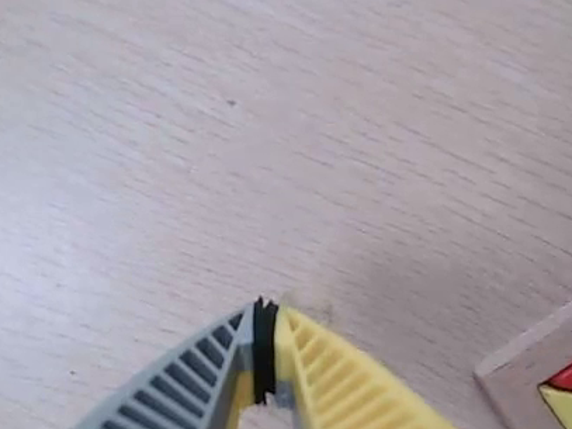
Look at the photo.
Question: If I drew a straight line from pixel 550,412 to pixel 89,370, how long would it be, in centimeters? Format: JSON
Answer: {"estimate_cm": 11.4}

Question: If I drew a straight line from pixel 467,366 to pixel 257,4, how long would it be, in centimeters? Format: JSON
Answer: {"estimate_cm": 10.1}

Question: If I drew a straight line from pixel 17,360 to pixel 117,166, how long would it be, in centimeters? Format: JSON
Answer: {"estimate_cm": 5.5}

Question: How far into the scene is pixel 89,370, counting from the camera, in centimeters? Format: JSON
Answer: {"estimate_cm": 16.1}

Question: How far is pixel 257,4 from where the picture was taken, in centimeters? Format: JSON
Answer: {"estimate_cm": 15.3}

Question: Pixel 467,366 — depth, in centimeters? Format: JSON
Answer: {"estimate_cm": 15.7}

